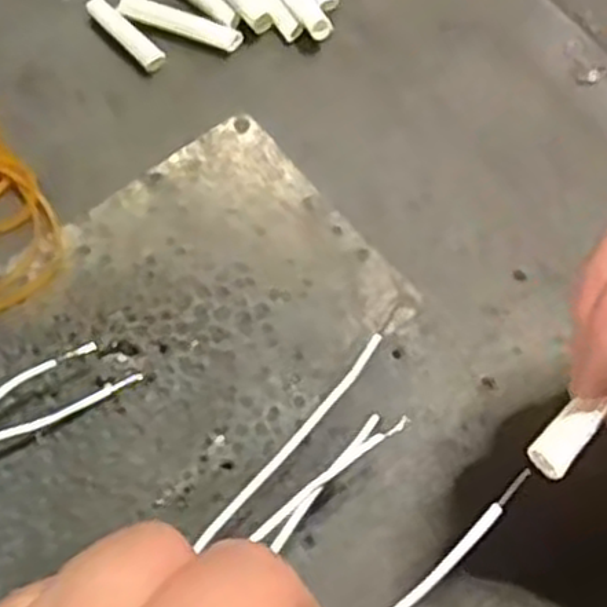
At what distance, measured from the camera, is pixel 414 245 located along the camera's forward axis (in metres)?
0.291

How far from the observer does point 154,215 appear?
28.1 cm

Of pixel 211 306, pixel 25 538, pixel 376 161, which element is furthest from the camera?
pixel 376 161

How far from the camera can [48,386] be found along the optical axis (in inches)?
9.90

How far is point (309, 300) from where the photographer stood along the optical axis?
0.897ft

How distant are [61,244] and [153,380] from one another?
5.4 centimetres

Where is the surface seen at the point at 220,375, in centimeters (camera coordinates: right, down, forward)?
(-2.3, 2.0, 25.8)

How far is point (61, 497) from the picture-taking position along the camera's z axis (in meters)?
0.242

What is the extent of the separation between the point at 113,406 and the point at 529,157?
6.28 inches

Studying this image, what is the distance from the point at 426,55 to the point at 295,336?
122mm

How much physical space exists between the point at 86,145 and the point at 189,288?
0.217 feet

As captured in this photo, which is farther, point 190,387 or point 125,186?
point 125,186

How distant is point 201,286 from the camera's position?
0.884 ft

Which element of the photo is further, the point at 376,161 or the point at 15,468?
the point at 376,161

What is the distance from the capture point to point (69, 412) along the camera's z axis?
0.815 ft

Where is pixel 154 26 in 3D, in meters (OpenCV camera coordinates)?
(-0.051, -0.094, 0.313)

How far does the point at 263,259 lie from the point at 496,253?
0.242 feet

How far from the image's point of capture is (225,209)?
0.283 m

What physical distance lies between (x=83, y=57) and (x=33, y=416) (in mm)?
132

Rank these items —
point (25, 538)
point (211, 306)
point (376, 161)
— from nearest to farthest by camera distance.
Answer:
point (25, 538), point (211, 306), point (376, 161)

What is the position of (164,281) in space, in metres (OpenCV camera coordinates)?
(-0.041, -0.006, 0.269)

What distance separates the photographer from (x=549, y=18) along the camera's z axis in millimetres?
339

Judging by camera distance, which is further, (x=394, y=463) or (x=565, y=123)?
(x=565, y=123)
